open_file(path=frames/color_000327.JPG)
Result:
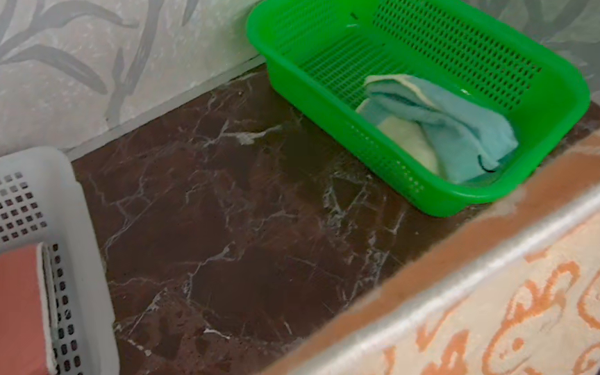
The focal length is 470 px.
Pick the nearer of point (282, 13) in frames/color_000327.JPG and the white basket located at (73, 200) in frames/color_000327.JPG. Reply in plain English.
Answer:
Weighing point (282, 13) in frames/color_000327.JPG against the white basket located at (73, 200) in frames/color_000327.JPG for camera distance, the nearer is the white basket located at (73, 200) in frames/color_000327.JPG.
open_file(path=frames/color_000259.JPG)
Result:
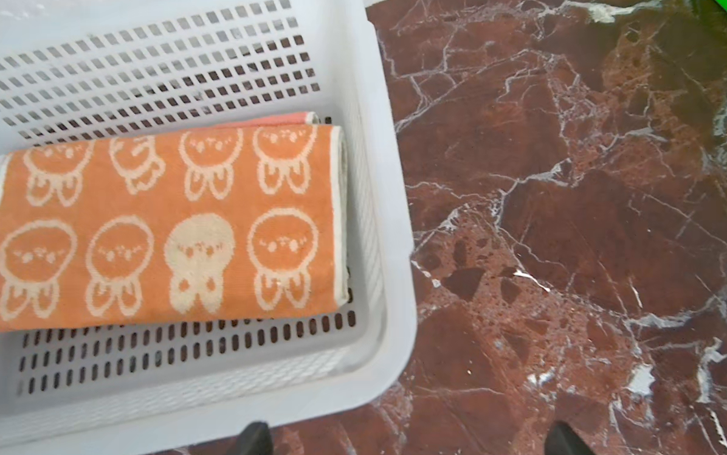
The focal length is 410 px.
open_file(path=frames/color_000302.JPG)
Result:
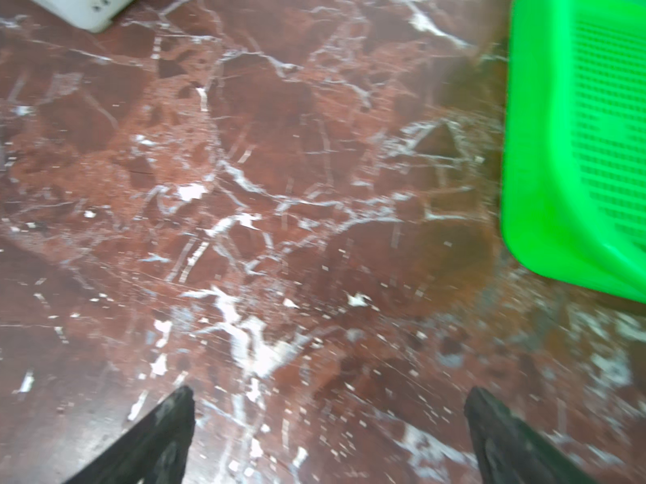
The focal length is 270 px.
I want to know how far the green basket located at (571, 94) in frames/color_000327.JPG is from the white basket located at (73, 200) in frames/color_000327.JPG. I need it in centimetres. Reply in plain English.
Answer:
Going straight from the green basket located at (571, 94) in frames/color_000327.JPG to the white basket located at (73, 200) in frames/color_000327.JPG covers 55.8 cm.
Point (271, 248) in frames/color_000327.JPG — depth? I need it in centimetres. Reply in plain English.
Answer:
From the lens, point (271, 248) in frames/color_000327.JPG is about 53.9 cm away.
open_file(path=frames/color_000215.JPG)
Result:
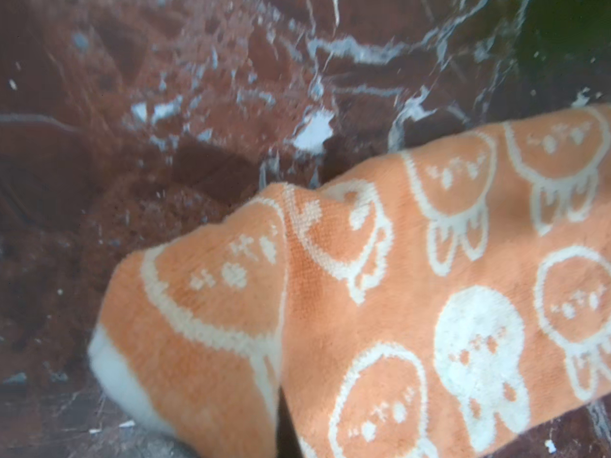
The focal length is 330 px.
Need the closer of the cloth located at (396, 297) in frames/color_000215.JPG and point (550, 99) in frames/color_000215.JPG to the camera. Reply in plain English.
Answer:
Of point (550, 99) in frames/color_000215.JPG and the cloth located at (396, 297) in frames/color_000215.JPG, the one nearer the lens is the cloth located at (396, 297) in frames/color_000215.JPG.
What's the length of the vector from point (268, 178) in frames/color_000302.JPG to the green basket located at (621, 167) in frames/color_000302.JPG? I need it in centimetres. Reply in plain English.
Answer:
The 3D distance between point (268, 178) in frames/color_000302.JPG and the green basket located at (621, 167) in frames/color_000302.JPG comes to 30.9 cm.
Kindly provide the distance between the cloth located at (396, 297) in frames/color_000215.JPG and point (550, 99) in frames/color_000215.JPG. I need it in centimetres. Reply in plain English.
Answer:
The 3D distance between the cloth located at (396, 297) in frames/color_000215.JPG and point (550, 99) in frames/color_000215.JPG comes to 13.9 cm.
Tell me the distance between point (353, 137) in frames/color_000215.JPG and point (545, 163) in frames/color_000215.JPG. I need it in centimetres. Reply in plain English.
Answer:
The estimated distance from point (545, 163) in frames/color_000215.JPG to point (353, 137) in frames/color_000215.JPG is 8.7 cm.
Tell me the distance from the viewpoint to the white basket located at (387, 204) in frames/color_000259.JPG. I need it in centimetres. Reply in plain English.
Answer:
The distance between the camera and the white basket located at (387, 204) in frames/color_000259.JPG comes out to 21.5 cm.
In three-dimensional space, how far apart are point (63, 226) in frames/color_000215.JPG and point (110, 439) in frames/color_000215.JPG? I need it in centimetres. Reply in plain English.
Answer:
Going straight from point (63, 226) in frames/color_000215.JPG to point (110, 439) in frames/color_000215.JPG covers 7.7 cm.
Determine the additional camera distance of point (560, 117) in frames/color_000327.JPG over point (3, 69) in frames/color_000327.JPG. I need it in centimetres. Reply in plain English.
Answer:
The additional distance from the camera to point (560, 117) in frames/color_000327.JPG, beyond point (3, 69) in frames/color_000327.JPG, is 9.1 cm.
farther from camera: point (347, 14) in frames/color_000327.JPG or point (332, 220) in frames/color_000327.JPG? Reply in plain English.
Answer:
Looking at point (347, 14) in frames/color_000327.JPG and point (332, 220) in frames/color_000327.JPG, the one further back is point (347, 14) in frames/color_000327.JPG.
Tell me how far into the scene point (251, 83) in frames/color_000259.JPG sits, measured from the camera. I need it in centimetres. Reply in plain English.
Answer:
Point (251, 83) in frames/color_000259.JPG is at a depth of 34.3 cm.
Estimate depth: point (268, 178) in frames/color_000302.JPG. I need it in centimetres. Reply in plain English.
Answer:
Seen from the camera, point (268, 178) in frames/color_000302.JPG lies at a depth of 23.4 cm.
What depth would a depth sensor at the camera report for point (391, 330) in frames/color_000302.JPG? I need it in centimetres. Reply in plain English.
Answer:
The distance between the camera and point (391, 330) in frames/color_000302.JPG comes out to 19.8 cm.
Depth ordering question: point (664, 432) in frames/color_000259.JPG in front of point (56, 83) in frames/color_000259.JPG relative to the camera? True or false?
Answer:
True
